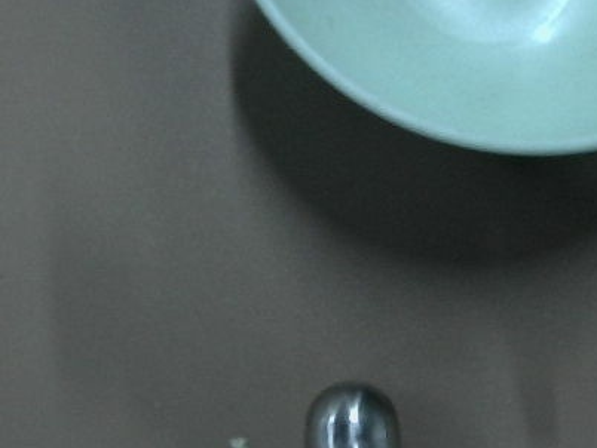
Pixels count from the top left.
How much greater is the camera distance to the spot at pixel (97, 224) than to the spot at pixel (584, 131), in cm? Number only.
6.2
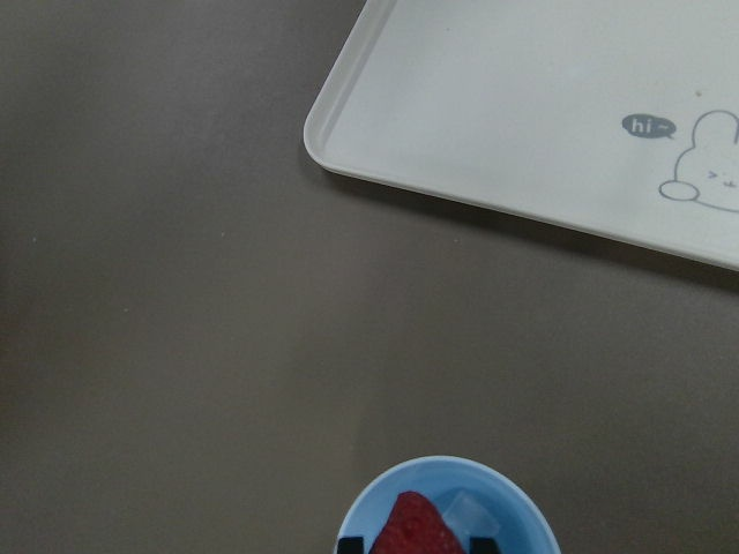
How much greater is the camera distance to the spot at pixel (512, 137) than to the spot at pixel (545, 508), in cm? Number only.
7.7
